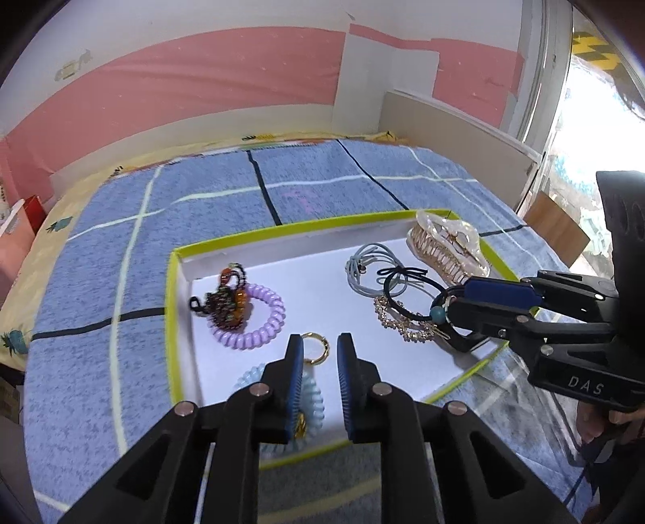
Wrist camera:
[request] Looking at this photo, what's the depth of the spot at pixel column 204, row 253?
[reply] Approximately 17.2 cm.
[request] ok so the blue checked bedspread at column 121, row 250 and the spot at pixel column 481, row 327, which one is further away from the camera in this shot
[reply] The blue checked bedspread at column 121, row 250.
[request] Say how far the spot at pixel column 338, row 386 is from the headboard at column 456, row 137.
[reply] Approximately 112.1 cm.
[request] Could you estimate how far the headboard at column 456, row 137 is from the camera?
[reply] Approximately 82.6 cm.
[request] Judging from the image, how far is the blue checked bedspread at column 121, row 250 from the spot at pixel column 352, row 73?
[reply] Approximately 139.3 cm.
